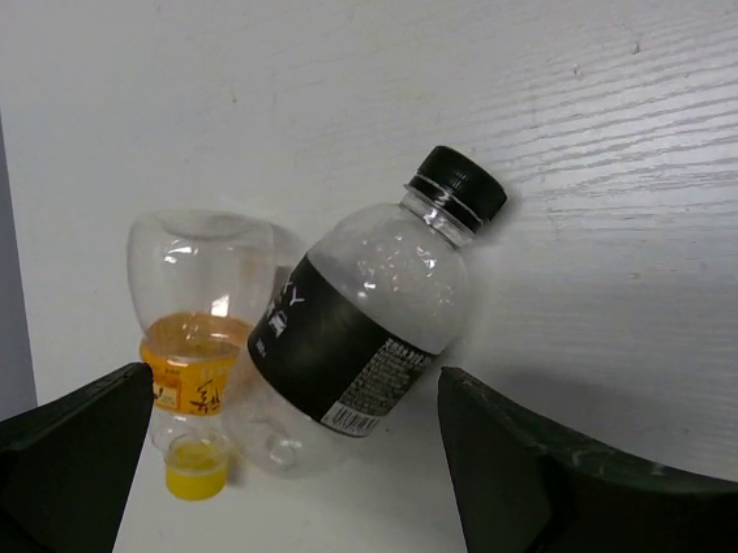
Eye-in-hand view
**Grasp planning: width of the black label?**
I'd say 1.6 inches.

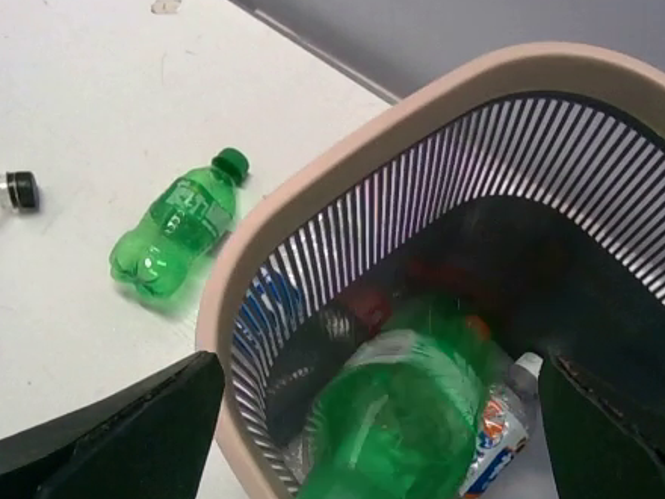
**Grasp planning: width of the green bottle located at <188, 220>?**
I'd say 2.3 inches.

